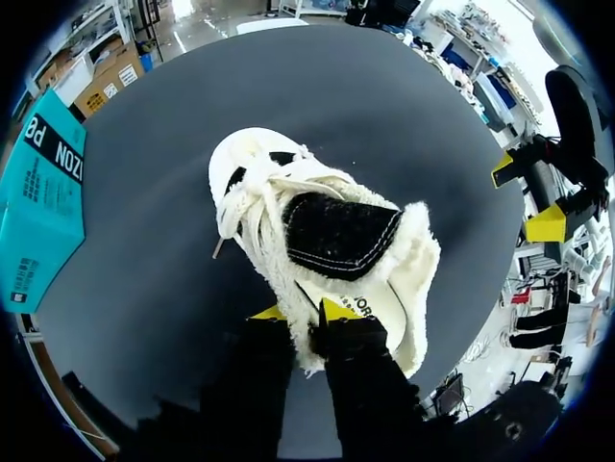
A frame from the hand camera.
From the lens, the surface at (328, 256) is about 7.9 centimeters away.
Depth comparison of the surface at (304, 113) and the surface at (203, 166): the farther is the surface at (304, 113).
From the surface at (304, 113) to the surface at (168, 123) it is 17.8 centimeters.
